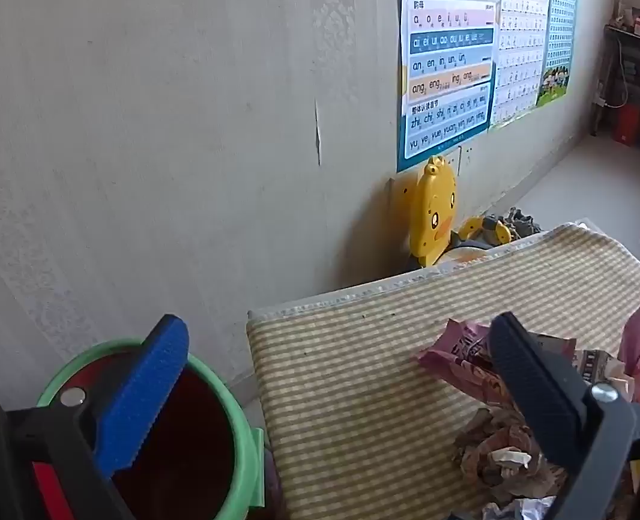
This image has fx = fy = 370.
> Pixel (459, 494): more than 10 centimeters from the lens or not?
Yes
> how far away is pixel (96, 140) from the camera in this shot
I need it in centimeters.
Pixel (96, 140) sits 35.4 centimeters from the camera.
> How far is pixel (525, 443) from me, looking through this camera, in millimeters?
The depth of pixel (525, 443) is 210 millimeters.
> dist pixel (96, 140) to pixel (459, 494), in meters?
From pixel (96, 140) to pixel (459, 494) it is 0.505 meters.
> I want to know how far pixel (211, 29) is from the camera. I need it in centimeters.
In camera coordinates, pixel (211, 29) has a depth of 36.5 centimeters.
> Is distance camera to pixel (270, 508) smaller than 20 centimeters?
No
